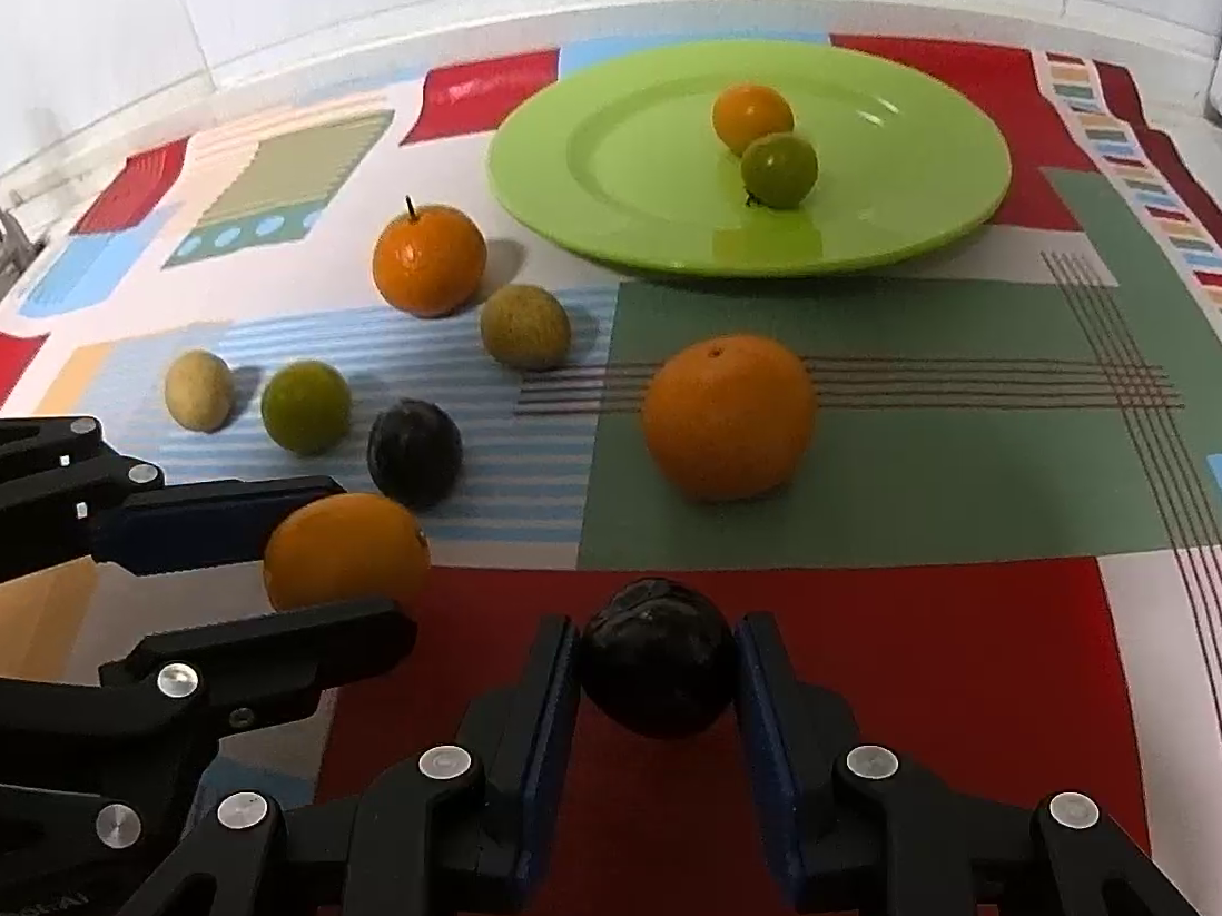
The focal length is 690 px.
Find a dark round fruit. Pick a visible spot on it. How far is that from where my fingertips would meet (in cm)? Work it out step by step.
Where the fingertips would meet: at (661, 636), depth ≈ 12.9 cm
Dark round fruit: at (660, 655), depth ≈ 10.6 cm
Forward = object depth - fingertip depth = 10.6 - 12.9 = -2.3 cm
Right of the fingertips ≈ 0.0 cm
Down from the fingertips ≈ -0.4 cm
Distance = √(forward² + right² + down²) = √((-2.3)² + 0.0² + (-0.4)²) = 2.3 cm
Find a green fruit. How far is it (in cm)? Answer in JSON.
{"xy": [308, 393], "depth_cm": 18.2}
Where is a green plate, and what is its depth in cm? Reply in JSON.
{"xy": [611, 163], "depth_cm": 27.5}
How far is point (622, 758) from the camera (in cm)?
13.2
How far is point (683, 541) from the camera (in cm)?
16.4
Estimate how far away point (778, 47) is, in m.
0.320
